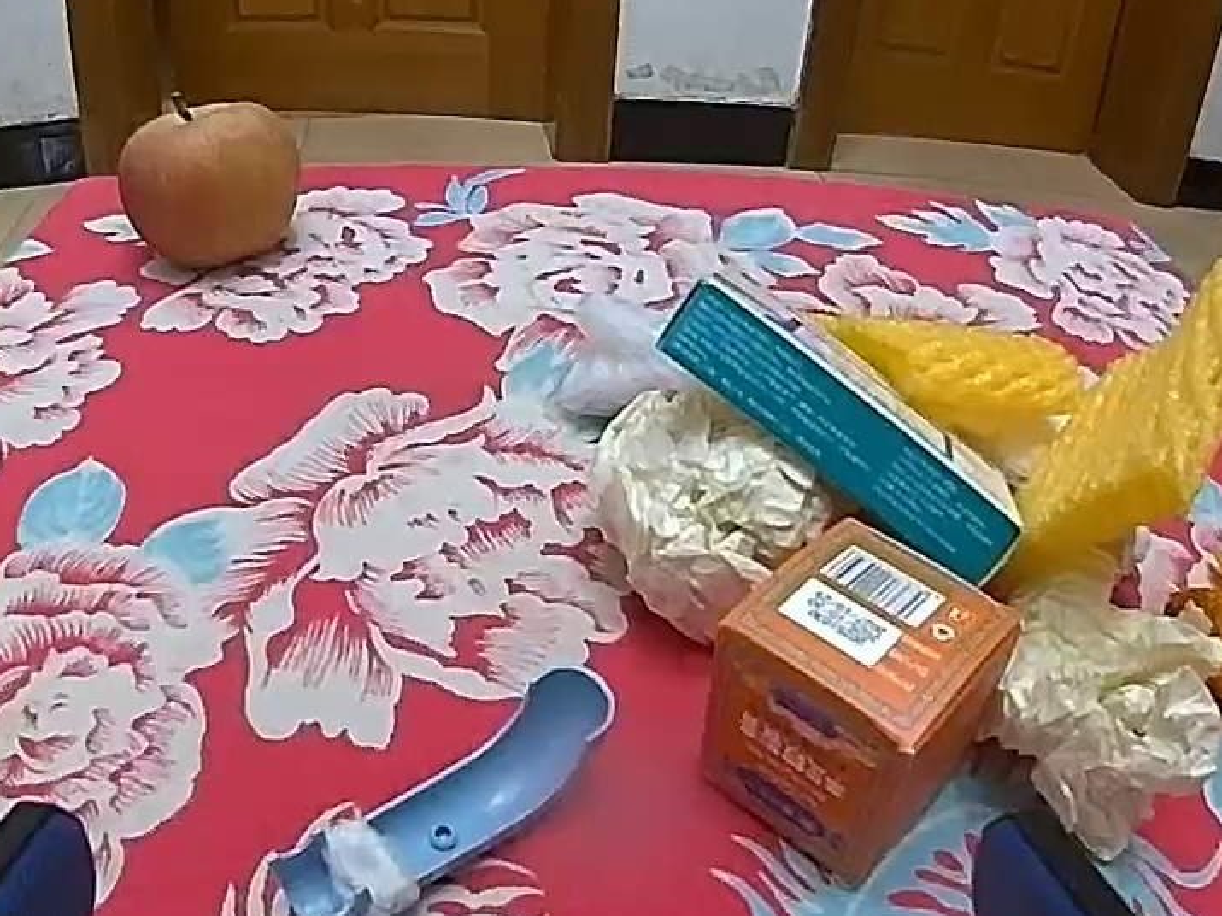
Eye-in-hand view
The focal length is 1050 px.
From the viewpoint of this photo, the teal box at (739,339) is 21.6 centimeters away.
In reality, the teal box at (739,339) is 2.4 centimeters wide.
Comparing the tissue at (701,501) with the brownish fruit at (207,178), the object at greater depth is the brownish fruit.
